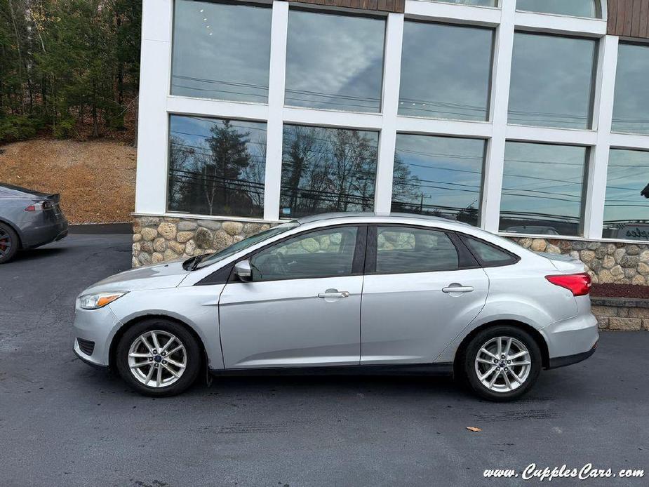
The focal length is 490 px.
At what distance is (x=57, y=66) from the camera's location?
26.0m

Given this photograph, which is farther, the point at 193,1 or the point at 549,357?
the point at 193,1

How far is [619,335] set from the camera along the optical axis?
6809 millimetres

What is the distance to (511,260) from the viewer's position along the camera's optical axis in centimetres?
428

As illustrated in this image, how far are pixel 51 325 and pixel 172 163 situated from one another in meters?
3.68

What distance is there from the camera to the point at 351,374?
13.6 ft

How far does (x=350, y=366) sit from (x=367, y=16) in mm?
7168

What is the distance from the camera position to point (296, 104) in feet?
29.5

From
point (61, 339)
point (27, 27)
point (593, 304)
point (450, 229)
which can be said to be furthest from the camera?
point (27, 27)

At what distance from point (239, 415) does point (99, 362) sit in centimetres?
127

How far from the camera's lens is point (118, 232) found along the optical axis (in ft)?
49.8

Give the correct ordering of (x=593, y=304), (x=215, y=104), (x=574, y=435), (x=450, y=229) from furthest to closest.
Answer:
(x=215, y=104)
(x=593, y=304)
(x=450, y=229)
(x=574, y=435)

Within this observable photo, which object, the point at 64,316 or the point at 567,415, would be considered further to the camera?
the point at 64,316

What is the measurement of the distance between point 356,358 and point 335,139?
5.66 metres

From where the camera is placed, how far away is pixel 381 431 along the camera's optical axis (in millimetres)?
3627

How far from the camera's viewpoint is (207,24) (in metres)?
8.76

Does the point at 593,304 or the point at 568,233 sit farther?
the point at 568,233

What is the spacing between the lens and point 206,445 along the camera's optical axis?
3.34 m

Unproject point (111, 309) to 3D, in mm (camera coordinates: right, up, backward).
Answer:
(-1728, -539, -3984)

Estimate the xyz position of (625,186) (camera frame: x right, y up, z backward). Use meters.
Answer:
(5.84, 1.11, -9.51)

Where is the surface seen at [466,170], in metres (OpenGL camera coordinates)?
(2.68, 1.38, -9.25)

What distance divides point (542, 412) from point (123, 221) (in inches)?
691

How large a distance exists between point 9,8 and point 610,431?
3382 centimetres
